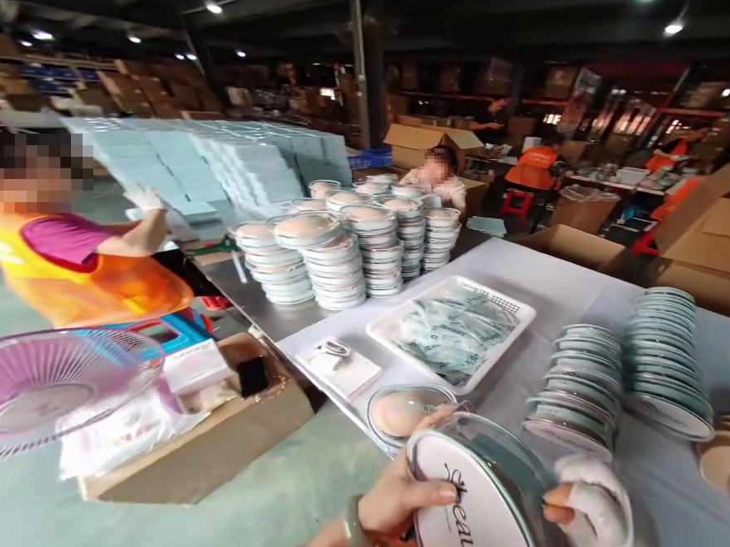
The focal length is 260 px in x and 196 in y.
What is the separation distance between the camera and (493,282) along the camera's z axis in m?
0.912

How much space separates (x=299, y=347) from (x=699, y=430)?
38.30 inches

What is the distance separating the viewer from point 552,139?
8.142ft

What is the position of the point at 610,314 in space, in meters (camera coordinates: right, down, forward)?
(0.847, 0.196, 0.729)

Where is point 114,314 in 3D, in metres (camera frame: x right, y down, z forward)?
(-0.994, 0.221, 1.429)

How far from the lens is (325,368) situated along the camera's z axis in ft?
2.213

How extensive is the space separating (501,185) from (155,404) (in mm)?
3991

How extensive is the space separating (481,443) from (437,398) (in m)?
0.300

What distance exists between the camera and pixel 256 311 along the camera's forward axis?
0.988m

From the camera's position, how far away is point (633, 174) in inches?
94.22

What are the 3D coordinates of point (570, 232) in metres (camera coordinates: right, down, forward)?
(1.596, -0.426, 1.706)

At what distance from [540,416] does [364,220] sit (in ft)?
2.435

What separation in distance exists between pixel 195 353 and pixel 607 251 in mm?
2414

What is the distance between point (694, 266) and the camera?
1.089 m

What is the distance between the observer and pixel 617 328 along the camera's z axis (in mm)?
660

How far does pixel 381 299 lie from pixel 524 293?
1.745 ft

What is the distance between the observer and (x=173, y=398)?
95.3 centimetres

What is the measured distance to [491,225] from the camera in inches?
60.86
